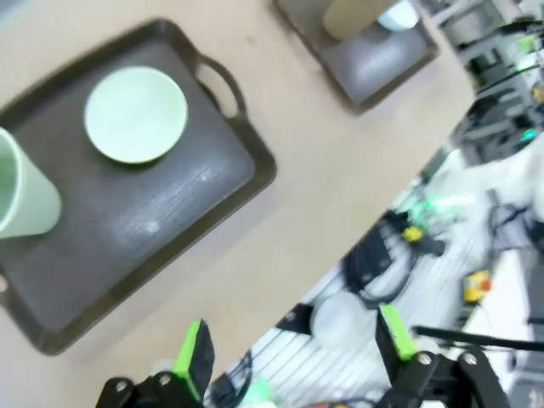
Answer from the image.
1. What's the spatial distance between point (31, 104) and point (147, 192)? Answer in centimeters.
That's roughly 20.2 centimeters.
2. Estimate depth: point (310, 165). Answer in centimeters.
Somewhere near 45.5 centimeters.
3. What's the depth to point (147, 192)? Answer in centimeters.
Close to 35.3 centimeters.
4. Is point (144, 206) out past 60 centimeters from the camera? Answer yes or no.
No.
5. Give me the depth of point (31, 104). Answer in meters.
About 0.293 meters.
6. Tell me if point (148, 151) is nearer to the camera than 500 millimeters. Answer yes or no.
Yes.
